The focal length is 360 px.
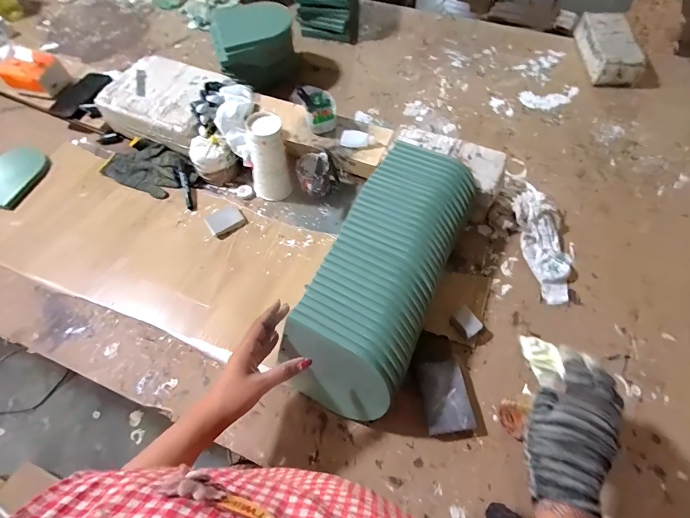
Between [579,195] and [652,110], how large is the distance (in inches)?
13.19

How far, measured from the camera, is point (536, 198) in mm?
692

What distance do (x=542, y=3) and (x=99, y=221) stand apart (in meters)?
2.341

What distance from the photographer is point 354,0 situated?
1.033 m

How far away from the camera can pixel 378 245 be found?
21.90 inches

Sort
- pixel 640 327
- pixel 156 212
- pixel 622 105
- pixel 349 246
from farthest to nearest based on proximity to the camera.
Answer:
pixel 622 105
pixel 156 212
pixel 640 327
pixel 349 246

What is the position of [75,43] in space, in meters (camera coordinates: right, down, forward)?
(-0.856, -0.684, 1.143)

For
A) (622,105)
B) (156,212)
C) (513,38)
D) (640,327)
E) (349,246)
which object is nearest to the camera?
(349,246)

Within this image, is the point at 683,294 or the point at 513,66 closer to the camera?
the point at 683,294

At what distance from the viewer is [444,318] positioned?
620mm

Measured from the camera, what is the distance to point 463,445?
20.87 inches

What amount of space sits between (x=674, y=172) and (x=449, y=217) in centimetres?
59.2

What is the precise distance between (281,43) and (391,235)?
25.81 inches

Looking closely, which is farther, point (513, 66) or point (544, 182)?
point (513, 66)

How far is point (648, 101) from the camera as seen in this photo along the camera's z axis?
0.869 metres

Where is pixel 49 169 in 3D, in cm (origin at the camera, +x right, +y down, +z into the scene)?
(-69.6, -21.1, 84.6)

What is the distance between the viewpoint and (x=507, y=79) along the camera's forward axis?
0.939 meters

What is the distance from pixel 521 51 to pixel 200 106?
0.866 meters

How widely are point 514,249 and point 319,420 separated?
1.574 feet

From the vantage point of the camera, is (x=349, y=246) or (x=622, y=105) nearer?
(x=349, y=246)

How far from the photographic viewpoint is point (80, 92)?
940 millimetres

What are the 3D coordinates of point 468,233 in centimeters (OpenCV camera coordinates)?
(24.7, -5.2, 71.9)

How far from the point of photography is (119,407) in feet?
4.969
